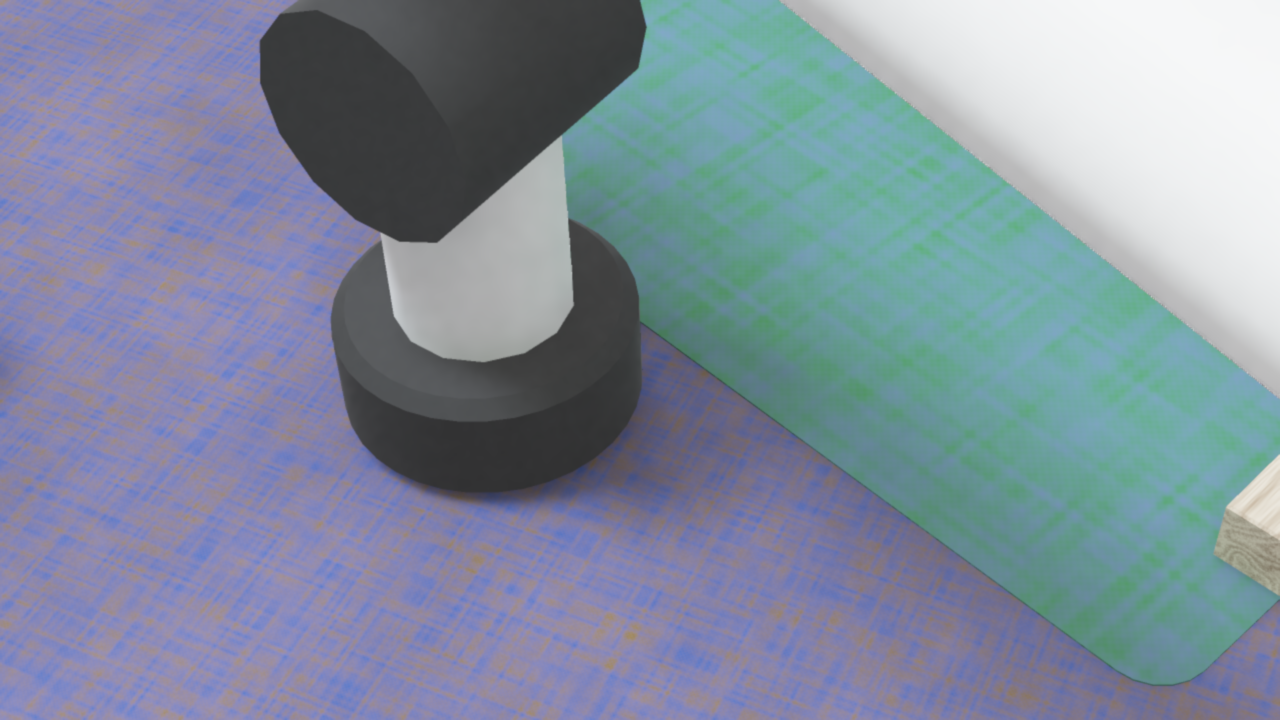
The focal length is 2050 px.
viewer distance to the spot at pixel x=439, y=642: 49.6 centimetres
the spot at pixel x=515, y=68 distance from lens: 44.6 centimetres
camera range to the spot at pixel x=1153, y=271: 26.8 centimetres
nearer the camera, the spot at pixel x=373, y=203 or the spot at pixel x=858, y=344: The spot at pixel x=373, y=203
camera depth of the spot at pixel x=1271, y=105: 25.2 centimetres
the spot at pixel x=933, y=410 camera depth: 54.3 centimetres
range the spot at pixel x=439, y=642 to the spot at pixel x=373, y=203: 10.8 centimetres
